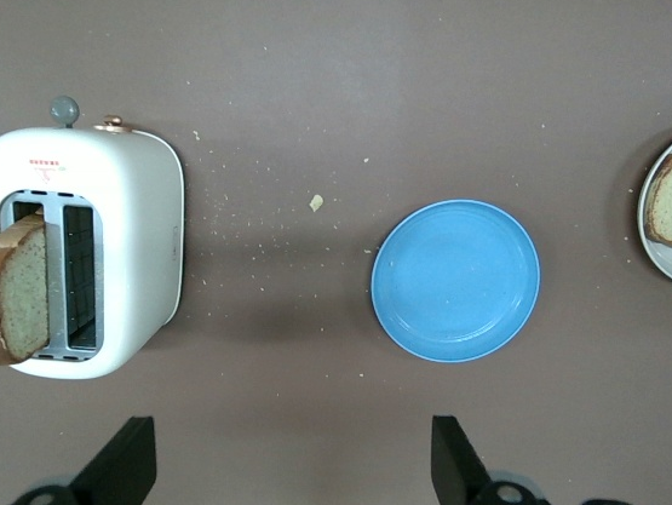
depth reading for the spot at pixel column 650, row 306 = 23.3 inches
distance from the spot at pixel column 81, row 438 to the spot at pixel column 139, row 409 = 3.6 inches
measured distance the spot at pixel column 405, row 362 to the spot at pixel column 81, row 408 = 16.6 inches
